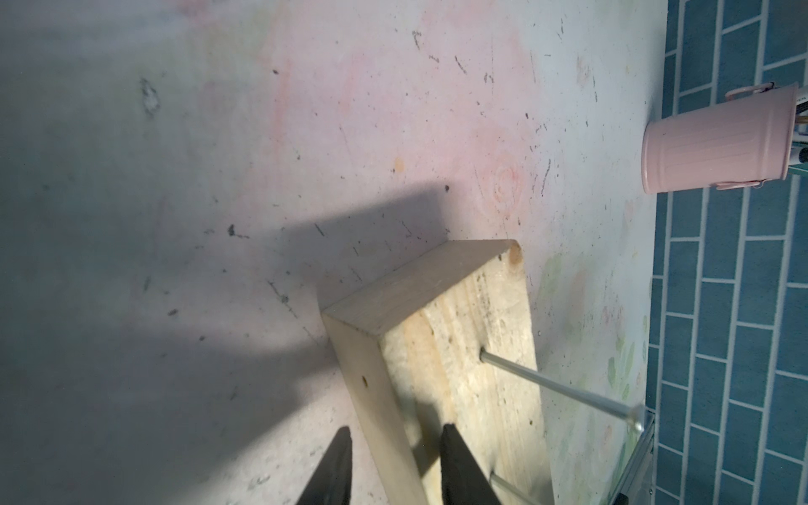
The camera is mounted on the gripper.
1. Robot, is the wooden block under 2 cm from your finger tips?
No.
